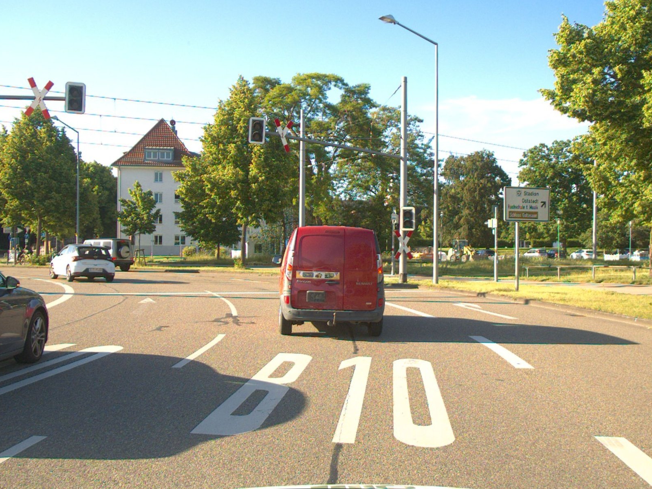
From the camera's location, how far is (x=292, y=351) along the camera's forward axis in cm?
934

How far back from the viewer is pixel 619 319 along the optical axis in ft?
48.9

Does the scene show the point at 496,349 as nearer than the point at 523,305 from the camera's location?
Yes

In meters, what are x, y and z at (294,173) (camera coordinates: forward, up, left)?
(44.25, 4.52, 2.09)

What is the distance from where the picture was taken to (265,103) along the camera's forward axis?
45.5 metres

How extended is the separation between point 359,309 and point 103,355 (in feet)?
12.5

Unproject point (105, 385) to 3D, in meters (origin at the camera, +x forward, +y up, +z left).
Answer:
(6.82, -1.39, 2.28)

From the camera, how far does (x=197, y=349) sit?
366 inches

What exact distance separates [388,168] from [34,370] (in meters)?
48.8

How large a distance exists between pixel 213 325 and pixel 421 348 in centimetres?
419

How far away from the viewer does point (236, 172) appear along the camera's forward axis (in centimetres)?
3875

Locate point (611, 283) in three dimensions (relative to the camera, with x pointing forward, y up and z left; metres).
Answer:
(26.59, -1.50, -11.54)

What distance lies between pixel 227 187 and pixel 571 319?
2787 cm

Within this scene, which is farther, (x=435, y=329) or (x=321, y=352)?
(x=435, y=329)

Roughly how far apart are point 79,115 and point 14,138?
30649 millimetres

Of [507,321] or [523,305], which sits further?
[523,305]

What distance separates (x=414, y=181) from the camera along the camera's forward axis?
54.1m

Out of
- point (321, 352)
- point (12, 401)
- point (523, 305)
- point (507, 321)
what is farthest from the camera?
point (523, 305)

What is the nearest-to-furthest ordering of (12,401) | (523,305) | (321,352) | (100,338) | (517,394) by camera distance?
1. (12,401)
2. (517,394)
3. (321,352)
4. (100,338)
5. (523,305)

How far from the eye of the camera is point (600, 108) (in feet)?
52.6

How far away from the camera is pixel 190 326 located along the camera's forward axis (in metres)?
11.8

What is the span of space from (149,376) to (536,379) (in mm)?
4439

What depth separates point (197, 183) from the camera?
4278 centimetres
